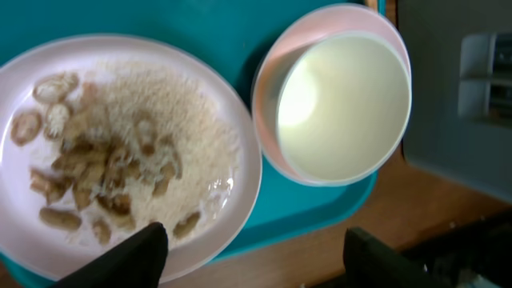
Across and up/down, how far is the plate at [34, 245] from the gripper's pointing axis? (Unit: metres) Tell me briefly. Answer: You'd move 0.158 metres left and 0.074 metres down.
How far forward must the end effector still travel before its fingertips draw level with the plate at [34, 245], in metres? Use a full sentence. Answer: The fingertips would draw level with the plate at [34, 245] after a forward move of 0.063 metres.
